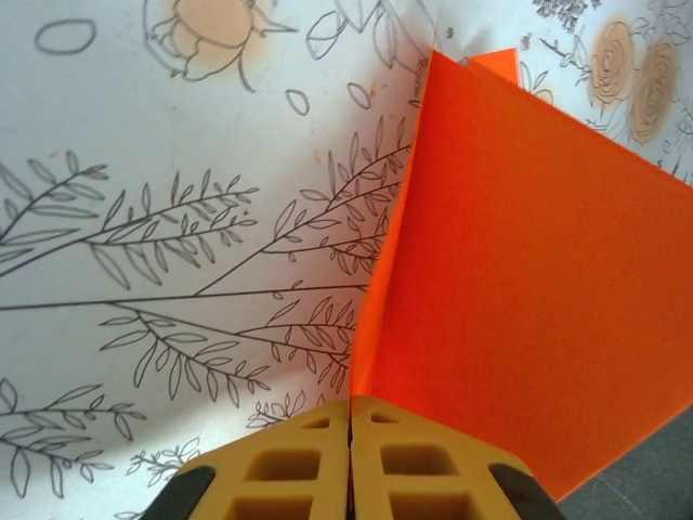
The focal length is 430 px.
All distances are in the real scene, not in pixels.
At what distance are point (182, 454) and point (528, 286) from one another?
8.7 centimetres

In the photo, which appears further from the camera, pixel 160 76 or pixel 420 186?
pixel 420 186

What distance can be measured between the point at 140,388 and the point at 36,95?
56 mm

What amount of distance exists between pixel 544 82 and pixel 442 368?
0.306ft

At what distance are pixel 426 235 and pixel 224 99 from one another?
0.056 metres

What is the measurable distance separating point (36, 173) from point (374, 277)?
74 mm

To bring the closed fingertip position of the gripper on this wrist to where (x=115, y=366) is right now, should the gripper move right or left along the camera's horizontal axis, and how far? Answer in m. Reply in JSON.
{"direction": "left", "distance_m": 0.046}

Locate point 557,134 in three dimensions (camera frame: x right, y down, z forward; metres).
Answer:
(0.045, -0.026, 0.088)

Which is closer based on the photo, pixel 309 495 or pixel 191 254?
pixel 309 495

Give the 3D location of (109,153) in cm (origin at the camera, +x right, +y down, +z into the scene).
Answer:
(-3.9, -1.8, 7.1)

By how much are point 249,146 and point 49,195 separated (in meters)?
0.035

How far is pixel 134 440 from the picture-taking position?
0.088m

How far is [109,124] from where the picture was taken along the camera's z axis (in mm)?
69

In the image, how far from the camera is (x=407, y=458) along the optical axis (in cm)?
7.2

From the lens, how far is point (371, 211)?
0.107 m

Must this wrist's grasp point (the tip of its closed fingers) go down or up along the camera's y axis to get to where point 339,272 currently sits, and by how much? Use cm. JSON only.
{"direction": "up", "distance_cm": 3.2}

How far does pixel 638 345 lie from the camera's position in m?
0.087

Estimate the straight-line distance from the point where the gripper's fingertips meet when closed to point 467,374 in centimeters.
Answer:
3.4

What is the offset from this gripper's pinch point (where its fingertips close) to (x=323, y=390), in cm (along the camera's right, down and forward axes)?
(-0.7, 0.0, 2.2)

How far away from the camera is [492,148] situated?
3.76 inches

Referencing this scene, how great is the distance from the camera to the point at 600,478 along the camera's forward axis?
0.111 metres

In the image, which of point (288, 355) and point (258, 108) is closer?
point (258, 108)

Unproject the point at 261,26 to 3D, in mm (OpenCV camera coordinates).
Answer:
(-15, -43, 79)

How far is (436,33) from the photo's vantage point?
0.335 feet

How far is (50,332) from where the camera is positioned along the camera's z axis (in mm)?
73

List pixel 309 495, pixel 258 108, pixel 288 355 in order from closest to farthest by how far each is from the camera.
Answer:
1. pixel 309 495
2. pixel 258 108
3. pixel 288 355

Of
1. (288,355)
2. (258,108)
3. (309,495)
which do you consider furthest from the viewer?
(288,355)
